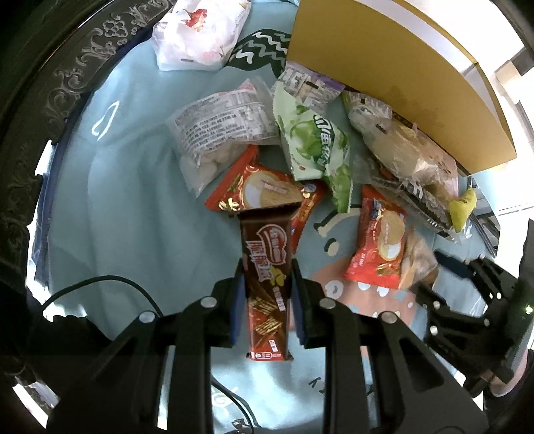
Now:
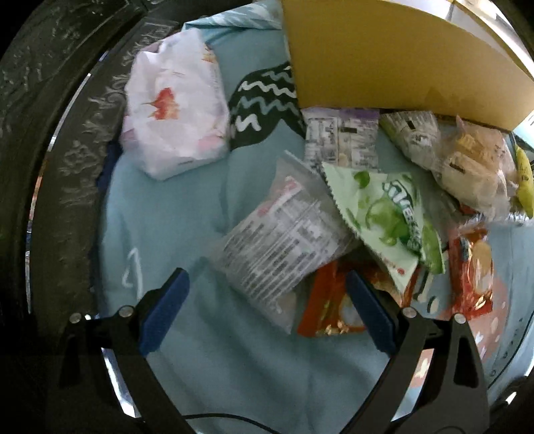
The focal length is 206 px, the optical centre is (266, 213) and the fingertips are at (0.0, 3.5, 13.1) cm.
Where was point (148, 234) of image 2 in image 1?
[133, 99]
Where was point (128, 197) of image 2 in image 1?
[134, 69]
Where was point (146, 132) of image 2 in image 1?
[174, 28]
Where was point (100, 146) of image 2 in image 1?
[134, 27]
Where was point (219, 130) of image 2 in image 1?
[222, 50]
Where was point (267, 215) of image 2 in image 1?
[224, 95]
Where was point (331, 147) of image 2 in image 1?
[293, 89]
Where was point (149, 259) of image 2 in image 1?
[122, 116]
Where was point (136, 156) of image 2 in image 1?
[158, 41]
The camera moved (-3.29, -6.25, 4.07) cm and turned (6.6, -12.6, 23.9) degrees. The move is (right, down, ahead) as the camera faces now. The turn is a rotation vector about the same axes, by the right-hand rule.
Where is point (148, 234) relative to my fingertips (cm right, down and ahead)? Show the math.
Same point in image 1: (133, 99)
Lens distortion: too large to triangulate
Depth ≈ 16.7 cm
Right of the camera ≈ -10.9 cm
Down from the camera ≈ 2.0 cm
From the fingertips = (right, down, depth) − fingertips = (-10.9, 2.0, 16.7) − (0.0, 3.5, 13.1) = (-10.9, -1.5, 3.6) cm
Between the fingers? no
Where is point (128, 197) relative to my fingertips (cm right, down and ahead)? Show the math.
Same point in image 1: (134, 69)
Lens distortion: too large to triangulate
Depth ≈ 17.0 cm
Right of the camera ≈ -13.5 cm
Down from the camera ≈ -1.5 cm
From the fingertips = (right, down, depth) − fingertips = (-13.5, -1.5, 17.0) − (0.0, 3.5, 13.1) = (-13.5, -5.0, 3.9) cm
Between the fingers? no
